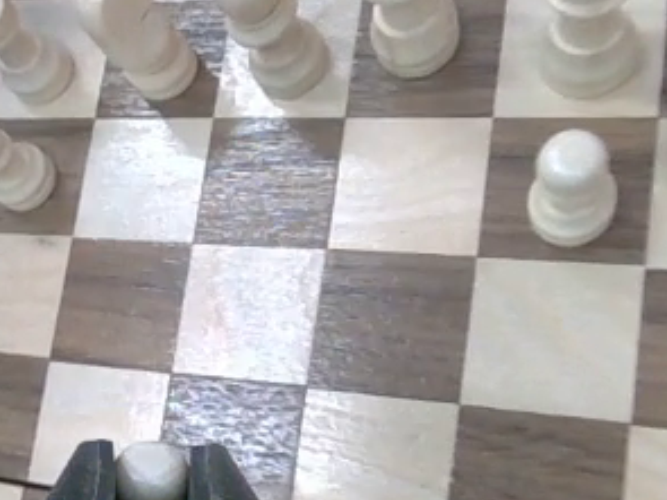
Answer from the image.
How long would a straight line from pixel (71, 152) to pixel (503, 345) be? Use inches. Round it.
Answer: Approximately 4 inches.
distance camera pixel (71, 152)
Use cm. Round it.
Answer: Approximately 23 centimetres.
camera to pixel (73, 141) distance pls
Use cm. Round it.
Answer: Approximately 23 centimetres.
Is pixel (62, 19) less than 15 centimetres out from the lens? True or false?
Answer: False.
